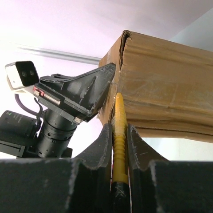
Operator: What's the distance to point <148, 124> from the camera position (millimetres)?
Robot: 223 mm from the camera.
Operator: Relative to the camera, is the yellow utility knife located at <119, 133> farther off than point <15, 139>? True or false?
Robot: False
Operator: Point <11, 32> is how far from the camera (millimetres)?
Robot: Approximately 658 mm.
